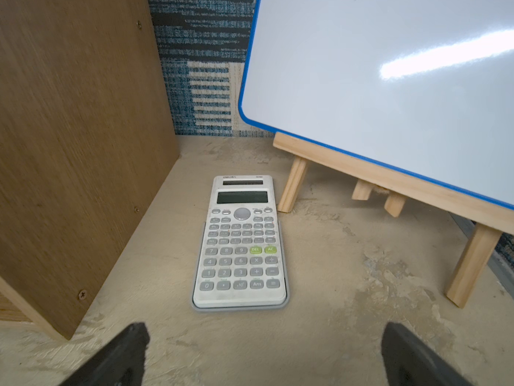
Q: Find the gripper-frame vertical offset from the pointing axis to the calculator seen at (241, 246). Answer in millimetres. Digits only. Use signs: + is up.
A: -60
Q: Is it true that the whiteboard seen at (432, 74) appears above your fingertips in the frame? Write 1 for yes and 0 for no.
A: 1
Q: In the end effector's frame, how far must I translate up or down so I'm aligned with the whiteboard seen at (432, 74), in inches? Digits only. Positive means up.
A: 3.2
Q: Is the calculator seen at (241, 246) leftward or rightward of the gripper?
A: left
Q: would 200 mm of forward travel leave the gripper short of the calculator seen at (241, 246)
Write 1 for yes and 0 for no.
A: 0
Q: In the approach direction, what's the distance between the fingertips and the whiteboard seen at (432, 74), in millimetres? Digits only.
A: 151
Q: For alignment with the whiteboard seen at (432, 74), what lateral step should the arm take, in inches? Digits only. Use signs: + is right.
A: 5.1
